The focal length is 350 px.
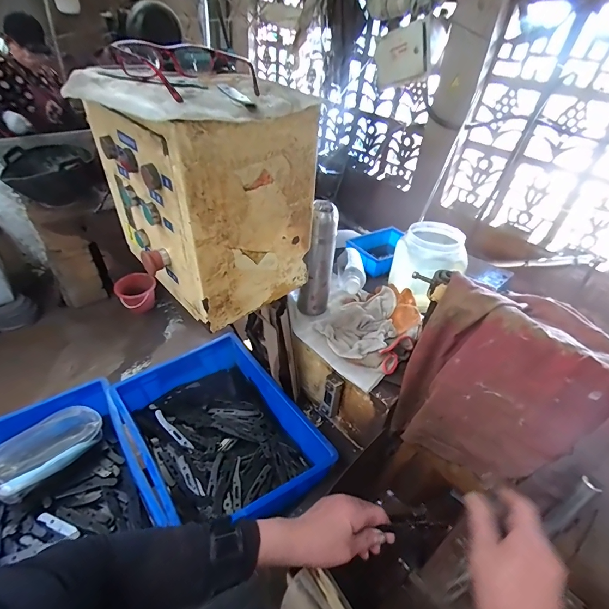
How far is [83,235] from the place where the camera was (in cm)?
176.2

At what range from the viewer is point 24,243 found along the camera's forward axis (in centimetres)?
192.0

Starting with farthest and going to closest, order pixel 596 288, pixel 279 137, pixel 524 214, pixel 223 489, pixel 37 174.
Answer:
pixel 524 214
pixel 596 288
pixel 37 174
pixel 223 489
pixel 279 137

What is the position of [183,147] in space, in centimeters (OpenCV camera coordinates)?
(-12.1, -15.7, 35.0)

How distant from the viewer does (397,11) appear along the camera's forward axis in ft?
7.366

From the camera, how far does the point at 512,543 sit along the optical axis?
31.5cm

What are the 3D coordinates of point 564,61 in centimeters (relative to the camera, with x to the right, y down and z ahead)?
(130.6, -121.9, 175.6)

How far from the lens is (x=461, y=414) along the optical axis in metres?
0.483

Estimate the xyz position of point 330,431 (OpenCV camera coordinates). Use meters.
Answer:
(0.058, 0.283, 0.782)

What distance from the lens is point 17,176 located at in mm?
1671

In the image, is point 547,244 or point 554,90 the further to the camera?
point 547,244

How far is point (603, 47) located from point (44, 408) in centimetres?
257.3

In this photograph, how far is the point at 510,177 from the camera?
2.090 metres

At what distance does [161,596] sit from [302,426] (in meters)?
0.410

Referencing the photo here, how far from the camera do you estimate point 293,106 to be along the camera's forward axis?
0.398 m

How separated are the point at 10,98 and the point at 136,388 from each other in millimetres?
2073

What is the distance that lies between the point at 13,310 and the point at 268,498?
190.3cm

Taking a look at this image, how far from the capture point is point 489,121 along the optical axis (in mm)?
2057

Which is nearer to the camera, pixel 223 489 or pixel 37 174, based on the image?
pixel 223 489

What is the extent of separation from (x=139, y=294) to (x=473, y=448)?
1872 mm

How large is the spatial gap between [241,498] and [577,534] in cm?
52.2

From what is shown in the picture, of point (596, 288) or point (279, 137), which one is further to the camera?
point (596, 288)

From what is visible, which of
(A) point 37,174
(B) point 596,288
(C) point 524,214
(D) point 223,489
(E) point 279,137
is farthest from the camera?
(C) point 524,214
